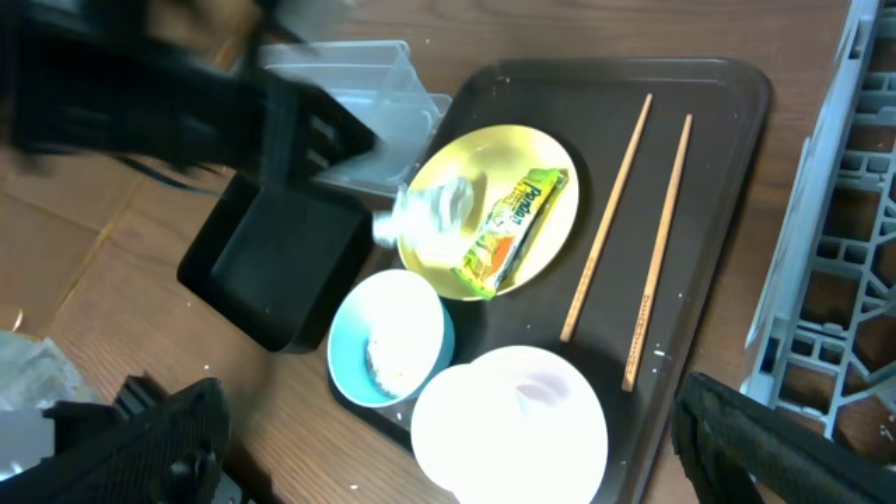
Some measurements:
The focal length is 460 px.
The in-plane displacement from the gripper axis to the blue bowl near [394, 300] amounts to 4.9 cm to the left and 15.0 cm down.
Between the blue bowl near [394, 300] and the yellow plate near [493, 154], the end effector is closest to the blue bowl.
